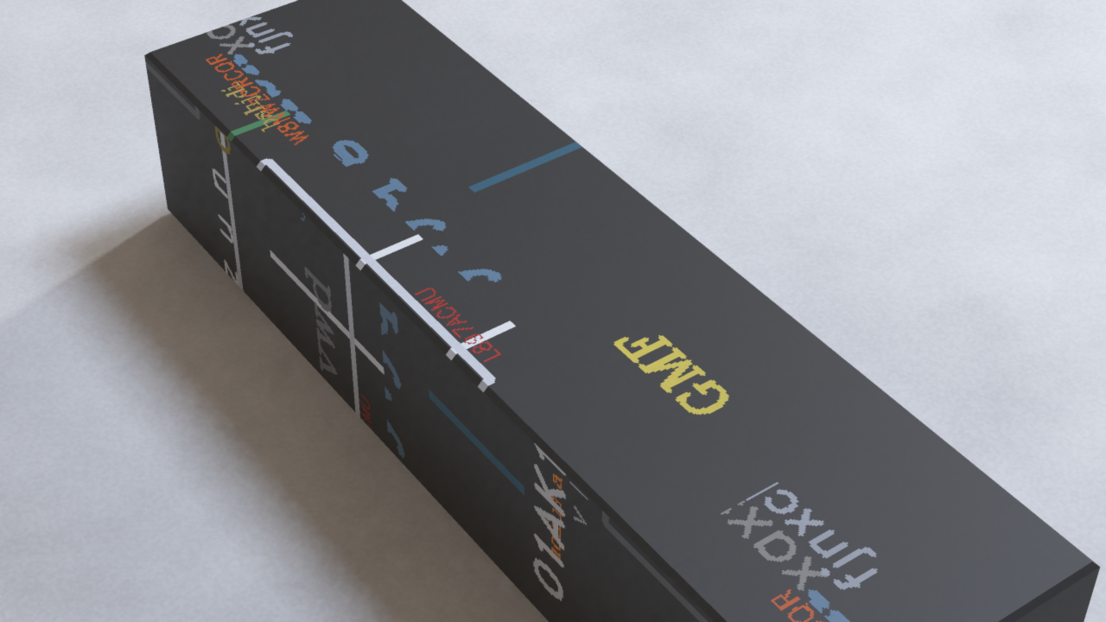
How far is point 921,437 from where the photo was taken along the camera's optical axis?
0.26m

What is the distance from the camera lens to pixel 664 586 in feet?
0.78

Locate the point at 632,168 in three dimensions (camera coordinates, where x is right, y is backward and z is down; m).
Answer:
(0.015, -0.357, -0.027)

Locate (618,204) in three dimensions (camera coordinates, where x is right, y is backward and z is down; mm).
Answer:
(10, -292, -16)

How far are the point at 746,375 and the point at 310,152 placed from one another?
82mm

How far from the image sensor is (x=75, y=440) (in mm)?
301

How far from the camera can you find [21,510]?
0.29 metres

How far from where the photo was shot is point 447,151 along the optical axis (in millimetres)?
302

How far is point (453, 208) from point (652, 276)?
0.110 ft

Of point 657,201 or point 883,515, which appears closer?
point 883,515

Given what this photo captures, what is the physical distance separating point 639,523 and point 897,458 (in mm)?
36

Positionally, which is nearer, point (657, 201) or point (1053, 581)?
point (1053, 581)

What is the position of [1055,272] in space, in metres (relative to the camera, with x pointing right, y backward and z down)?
(0.088, -0.335, -0.007)

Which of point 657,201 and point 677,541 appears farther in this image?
point 657,201

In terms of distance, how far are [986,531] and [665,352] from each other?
51mm

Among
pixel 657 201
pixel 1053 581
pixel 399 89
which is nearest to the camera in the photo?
pixel 1053 581

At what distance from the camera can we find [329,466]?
29.7 centimetres

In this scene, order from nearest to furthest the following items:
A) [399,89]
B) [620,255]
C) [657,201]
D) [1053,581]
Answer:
[1053,581] < [620,255] < [399,89] < [657,201]

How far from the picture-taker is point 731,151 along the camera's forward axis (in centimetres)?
36.1

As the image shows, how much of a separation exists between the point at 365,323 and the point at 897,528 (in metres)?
0.09

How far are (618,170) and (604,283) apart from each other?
81 millimetres

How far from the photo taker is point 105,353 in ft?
1.04

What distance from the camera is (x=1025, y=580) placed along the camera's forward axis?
0.24m
